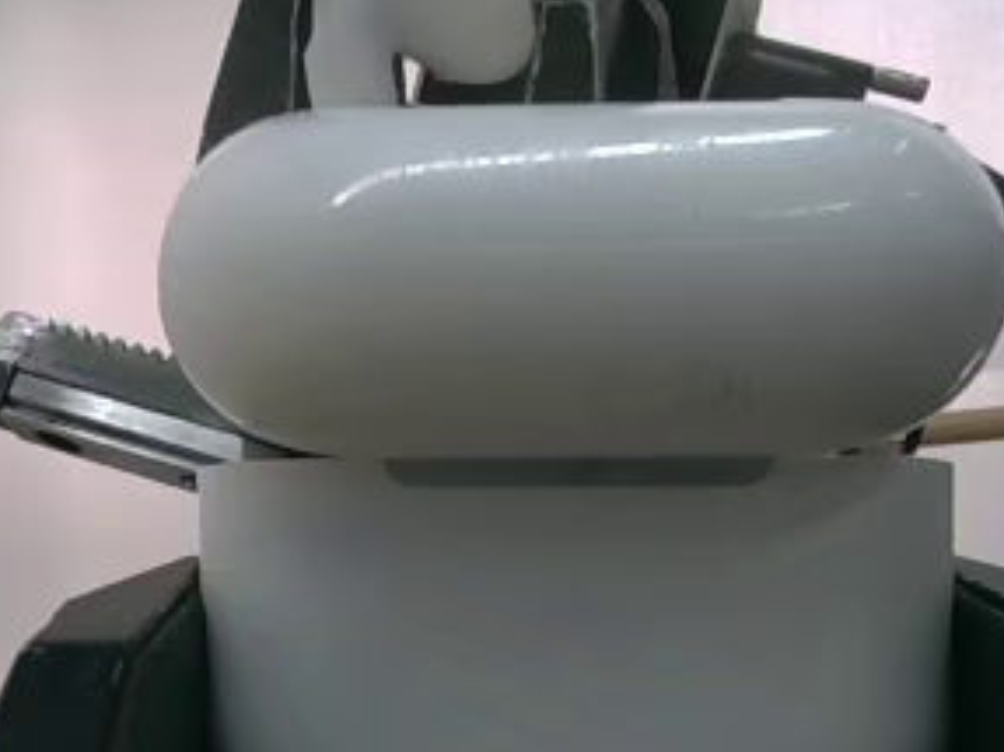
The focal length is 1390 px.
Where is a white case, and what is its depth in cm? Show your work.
Pixel: (575, 708)
Opposite edges: (216, 693), (944, 683)
Size in pixels = sqrt((944 - 216)^2 + (693 - 683)^2) = 728 px
Real size ≈ 4.7 cm
Depth = focal length * real size / size in pixels = 1390 * 4.7 / 728 = 9.0 cm
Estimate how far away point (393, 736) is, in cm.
8.8
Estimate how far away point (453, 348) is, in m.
0.077
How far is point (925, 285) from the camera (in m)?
0.075
